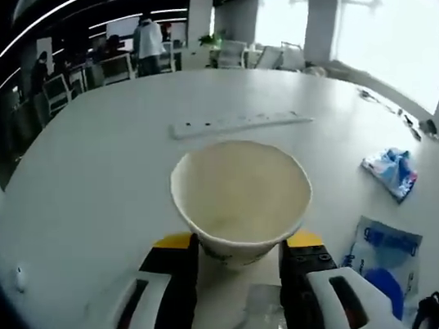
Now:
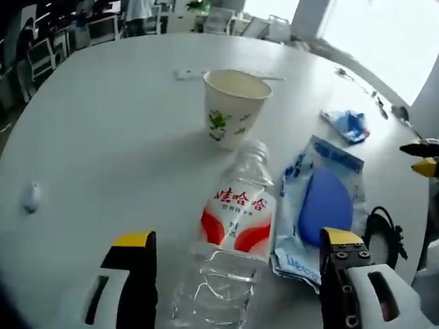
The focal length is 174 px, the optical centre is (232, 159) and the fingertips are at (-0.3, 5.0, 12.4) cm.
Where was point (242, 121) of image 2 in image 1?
[252, 258]
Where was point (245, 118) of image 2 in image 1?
[256, 256]
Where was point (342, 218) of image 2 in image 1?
out of view
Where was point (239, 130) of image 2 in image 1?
[249, 262]
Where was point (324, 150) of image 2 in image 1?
[377, 236]
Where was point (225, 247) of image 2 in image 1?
out of view
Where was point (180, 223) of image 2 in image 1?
out of view
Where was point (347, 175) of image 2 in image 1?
[402, 263]
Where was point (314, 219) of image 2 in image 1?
out of view
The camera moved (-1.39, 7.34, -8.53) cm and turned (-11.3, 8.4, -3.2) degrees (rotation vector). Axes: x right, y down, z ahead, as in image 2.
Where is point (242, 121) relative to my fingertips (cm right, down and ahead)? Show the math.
Match in image 1: (252, 258)
Lens distortion: significant, but it mostly cancels in the depth
With the camera's turn undone = (252, 258) rotated by (11.3, -8.4, 3.2) degrees = (222, 217)
Shift in y = 217 - 121 = 96 px
Pixels from centre = 217 - 159 = 58 px
Depth = (focal length * move down - pixels from centre * move ahead) / shift = (174 * 7.34 - 58 * (-8.53)) / 96 = (1277.16 - (-494.74)) / 96 = 1771.9 / 96 = 18.5 cm
Right of the camera ~ 1.1 cm
Down from the camera ~ -4.2 cm
Offset = (right, down, depth) - fingertips = (1.1, -4.2, 18.5) - (-0.3, 5.0, 12.4) = (1.4, -9.2, 6.1) cm
Between the fingers? no
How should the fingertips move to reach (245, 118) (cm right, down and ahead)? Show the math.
Match in image 1: (256, 256)
Lens distortion: significant, but it mostly cancels in the depth
With the camera's turn undone = (256, 256) rotated by (11.3, -8.4, 3.2) degrees = (225, 215)
Shift in y = 215 - 118 = 97 px
Pixels from centre = 215 - 159 = 56 px
Depth = (focal length * move down - pixels from centre * move ahead) / shift = (174 * 7.34 - 56 * (-8.53)) / 97 = (1277.16 - (-477.68)) / 97 = 1754.84 / 97 = 18.1 cm
Right of the camera = (x - centre x) * depth / focal length = (245 - 232) * 18.1 / 174 = 1.4 cm
Down from the camera = (y - centre y) * depth / focal length = (118 - 159) * 18.1 / 174 = -4.3 cm
Offset = (right, down, depth) - fingertips = (1.4, -4.3, 18.1) - (-0.3, 5.0, 12.4) = (1.7, -9.3, 5.7) cm
Between the fingers? no
